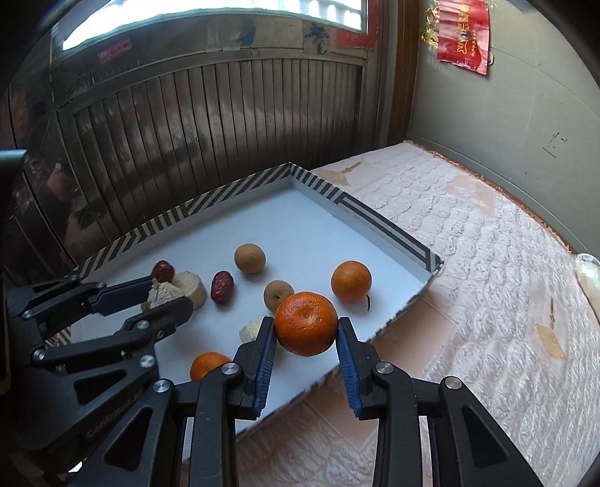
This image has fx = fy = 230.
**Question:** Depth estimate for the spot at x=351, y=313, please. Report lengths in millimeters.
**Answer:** 178 mm or so.

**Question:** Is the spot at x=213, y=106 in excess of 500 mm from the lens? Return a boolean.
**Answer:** False

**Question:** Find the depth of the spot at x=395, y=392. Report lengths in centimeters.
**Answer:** Roughly 6.3 cm from the viewpoint.

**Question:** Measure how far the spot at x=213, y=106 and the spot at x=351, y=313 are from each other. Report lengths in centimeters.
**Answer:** About 35.3 cm apart.

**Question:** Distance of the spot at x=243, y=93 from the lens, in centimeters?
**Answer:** I'd estimate 29.6 cm.

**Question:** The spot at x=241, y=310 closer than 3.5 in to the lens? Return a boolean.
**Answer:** False

